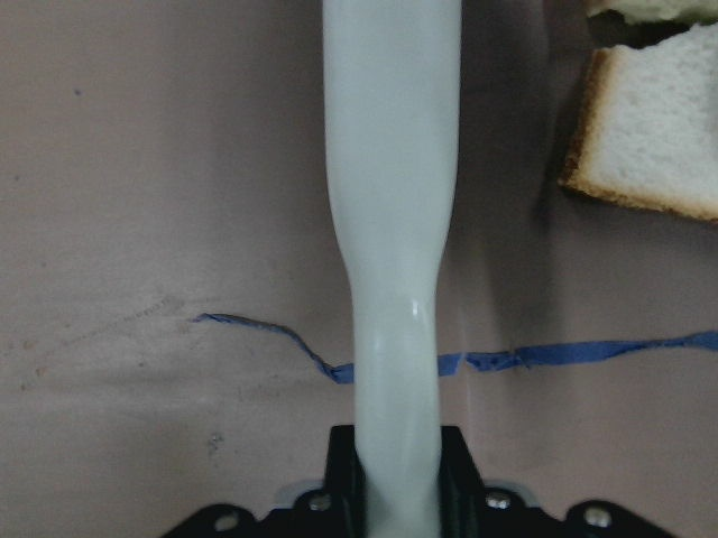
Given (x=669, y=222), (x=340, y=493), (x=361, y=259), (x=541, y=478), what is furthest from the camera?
(x=541, y=478)

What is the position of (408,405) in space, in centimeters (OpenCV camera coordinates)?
(1.2, 3.6, 13.8)

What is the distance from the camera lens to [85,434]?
0.26 m

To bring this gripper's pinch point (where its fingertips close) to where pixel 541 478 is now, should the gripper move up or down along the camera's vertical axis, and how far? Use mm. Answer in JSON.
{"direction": "down", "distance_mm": 40}

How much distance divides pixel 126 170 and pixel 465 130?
0.15m

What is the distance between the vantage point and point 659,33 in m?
0.21

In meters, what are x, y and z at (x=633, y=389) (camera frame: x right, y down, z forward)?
(0.123, 0.054, 0.236)

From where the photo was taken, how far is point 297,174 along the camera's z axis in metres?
0.23

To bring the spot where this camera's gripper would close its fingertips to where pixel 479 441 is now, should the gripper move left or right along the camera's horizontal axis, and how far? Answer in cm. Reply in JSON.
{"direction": "right", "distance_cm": 4.3}

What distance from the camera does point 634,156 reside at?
205 millimetres

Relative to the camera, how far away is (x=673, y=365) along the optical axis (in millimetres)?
233

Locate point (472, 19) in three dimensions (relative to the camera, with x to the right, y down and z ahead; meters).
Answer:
(0.046, -0.104, 0.215)

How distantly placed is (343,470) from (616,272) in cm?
15.9

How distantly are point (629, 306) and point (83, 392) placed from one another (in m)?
0.26

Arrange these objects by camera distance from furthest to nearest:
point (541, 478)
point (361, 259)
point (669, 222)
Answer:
point (541, 478)
point (669, 222)
point (361, 259)

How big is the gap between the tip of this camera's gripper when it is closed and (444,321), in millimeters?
87

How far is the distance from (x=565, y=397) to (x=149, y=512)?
0.694 feet

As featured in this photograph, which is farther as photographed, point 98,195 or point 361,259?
point 98,195

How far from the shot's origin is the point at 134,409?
0.25 m

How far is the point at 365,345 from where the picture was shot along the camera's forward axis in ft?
0.47

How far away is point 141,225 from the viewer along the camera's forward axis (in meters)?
0.24

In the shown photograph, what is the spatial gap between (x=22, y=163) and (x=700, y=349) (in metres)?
0.32

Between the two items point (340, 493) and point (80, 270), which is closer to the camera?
point (340, 493)

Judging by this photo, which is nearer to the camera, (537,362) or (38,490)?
(537,362)

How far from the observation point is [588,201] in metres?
0.22

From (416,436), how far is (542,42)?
17.0 cm

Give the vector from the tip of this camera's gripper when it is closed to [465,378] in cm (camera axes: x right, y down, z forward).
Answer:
(3.5, -0.8, 8.0)
